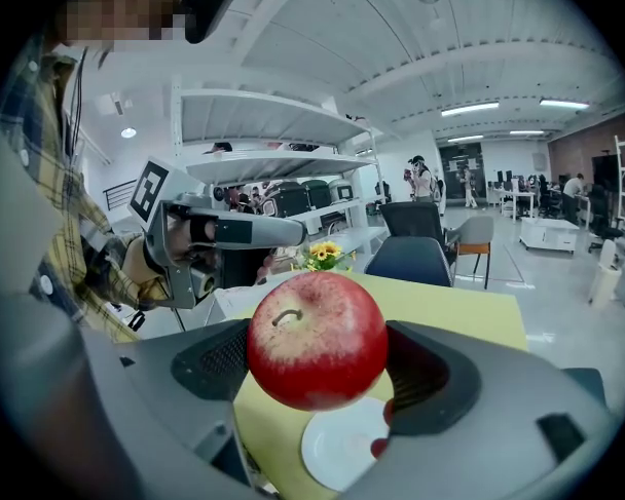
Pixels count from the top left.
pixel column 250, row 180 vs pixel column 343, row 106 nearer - Pixel column 250, row 180
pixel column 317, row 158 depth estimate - 107.5 centimeters
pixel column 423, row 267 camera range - 63.7 centimeters
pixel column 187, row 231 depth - 13.5 centimeters
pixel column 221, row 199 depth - 18.0 centimeters
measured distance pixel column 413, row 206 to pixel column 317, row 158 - 77.9 centimeters
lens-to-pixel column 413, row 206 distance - 89.5 centimeters
